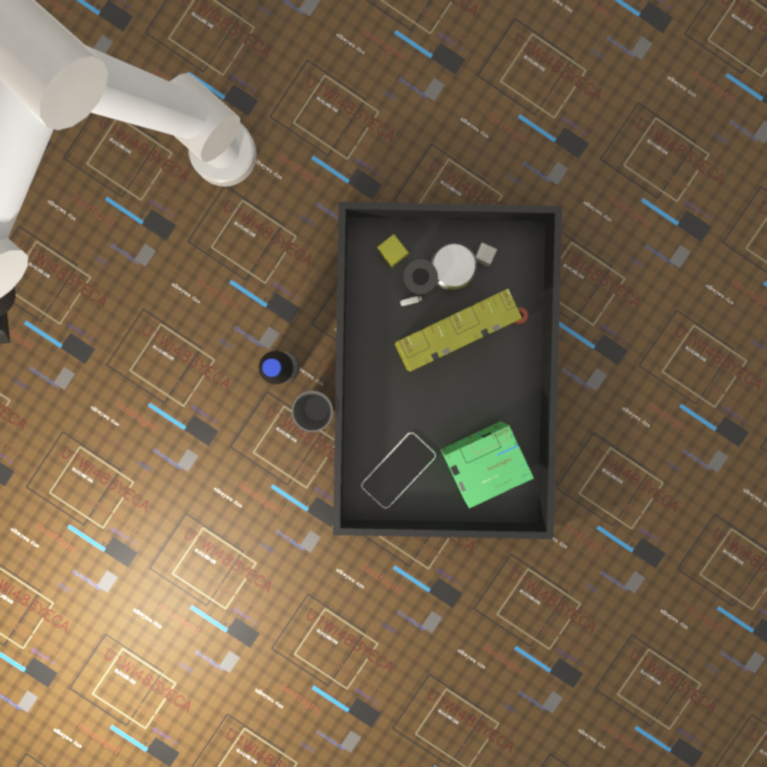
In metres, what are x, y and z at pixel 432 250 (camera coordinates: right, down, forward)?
(0.094, -0.252, 1.299)

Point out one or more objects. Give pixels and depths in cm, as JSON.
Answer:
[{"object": "box", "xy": [458, 330], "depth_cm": 113.9}]

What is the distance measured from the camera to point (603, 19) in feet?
4.233

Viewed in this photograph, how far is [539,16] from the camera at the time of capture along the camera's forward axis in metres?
1.290

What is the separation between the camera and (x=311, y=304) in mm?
1305

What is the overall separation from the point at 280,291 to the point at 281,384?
177 millimetres

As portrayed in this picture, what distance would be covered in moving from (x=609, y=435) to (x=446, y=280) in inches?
17.01

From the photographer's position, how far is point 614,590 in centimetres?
132.2

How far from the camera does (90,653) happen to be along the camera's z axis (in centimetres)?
132.4

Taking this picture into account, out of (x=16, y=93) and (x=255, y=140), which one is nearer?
(x=16, y=93)

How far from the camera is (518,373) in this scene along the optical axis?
1306mm

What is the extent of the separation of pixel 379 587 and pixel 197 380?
0.530 meters

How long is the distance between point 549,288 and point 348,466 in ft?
1.648

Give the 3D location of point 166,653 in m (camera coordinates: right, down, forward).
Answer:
(-0.418, 0.521, 1.324)

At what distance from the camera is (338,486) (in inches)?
48.80

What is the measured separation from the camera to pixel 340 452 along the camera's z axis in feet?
4.061
